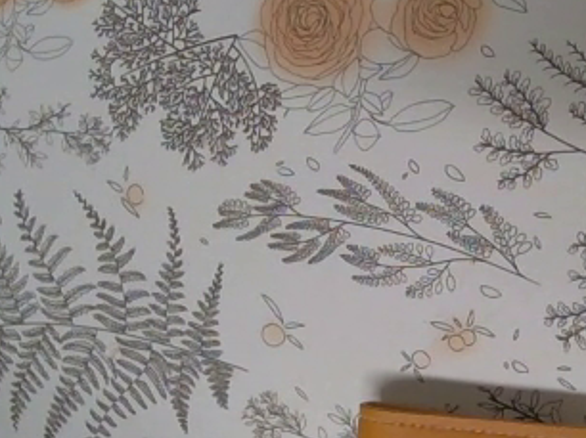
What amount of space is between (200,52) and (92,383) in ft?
0.420

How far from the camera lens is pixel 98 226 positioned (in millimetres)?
288

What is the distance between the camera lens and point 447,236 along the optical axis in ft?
0.729

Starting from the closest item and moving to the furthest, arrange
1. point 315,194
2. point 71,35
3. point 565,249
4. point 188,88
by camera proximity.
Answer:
1. point 565,249
2. point 315,194
3. point 188,88
4. point 71,35

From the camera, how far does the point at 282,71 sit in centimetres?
25.0

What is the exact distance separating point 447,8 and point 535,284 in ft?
0.283

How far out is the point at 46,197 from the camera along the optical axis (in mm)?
301

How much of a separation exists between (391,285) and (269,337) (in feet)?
0.157

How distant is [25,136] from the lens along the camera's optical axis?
305 millimetres

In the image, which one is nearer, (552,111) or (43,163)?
(552,111)

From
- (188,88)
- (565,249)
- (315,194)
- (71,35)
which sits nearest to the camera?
(565,249)

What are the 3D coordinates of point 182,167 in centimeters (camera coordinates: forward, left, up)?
(27.0, 3.7, 1.8)

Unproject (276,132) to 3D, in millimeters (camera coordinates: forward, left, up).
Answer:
(251, 5, 28)

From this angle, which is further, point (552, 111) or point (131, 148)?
point (131, 148)

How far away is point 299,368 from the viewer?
247 mm

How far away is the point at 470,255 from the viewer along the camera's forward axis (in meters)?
0.219

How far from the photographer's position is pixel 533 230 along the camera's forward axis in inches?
8.23

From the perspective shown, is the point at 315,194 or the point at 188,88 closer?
the point at 315,194

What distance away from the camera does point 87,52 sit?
0.953 ft

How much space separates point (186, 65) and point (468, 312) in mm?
130

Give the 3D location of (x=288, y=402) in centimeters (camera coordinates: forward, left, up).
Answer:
(24.9, 0.1, -6.1)

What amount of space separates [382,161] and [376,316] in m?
0.049

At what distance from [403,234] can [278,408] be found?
73 mm
